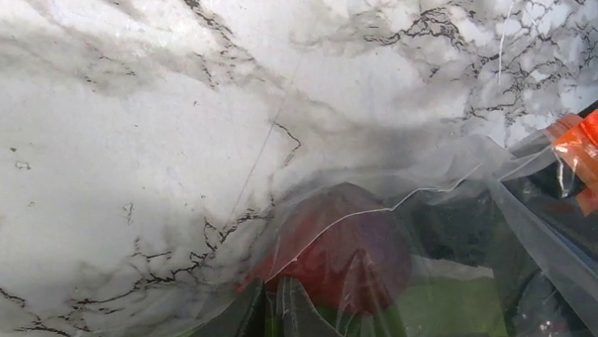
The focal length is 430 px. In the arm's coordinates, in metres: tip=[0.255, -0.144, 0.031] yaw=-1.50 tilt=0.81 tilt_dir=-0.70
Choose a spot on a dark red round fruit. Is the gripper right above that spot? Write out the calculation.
Dark red round fruit: at (340, 253)
Where the gripper would land: (238, 265)
Error right in the picture ~ 0.037 m
Error up in the picture ~ 0.002 m
Picture right, in the arm's axes = (cos(yaw), sin(yaw)) = (cos(-1.50), sin(-1.50)) = (0.071, -0.997)
Picture up, in the arm's axes = (-sin(yaw), cos(yaw)) = (0.997, 0.071)
Move = error right * picture right + error up * picture up = 0.037 * (0.071, -0.997) + 0.002 * (0.997, 0.071) = (0.005, -0.037) m
New position = tip + move = (0.255, -0.144) + (0.005, -0.037) = (0.260, -0.181) m
Distance to move = sqrt(0.005**2 + (-0.037)**2) = 0.037 m
Lined up (within 0.02 m)? 0.037 >= 0.02, so no
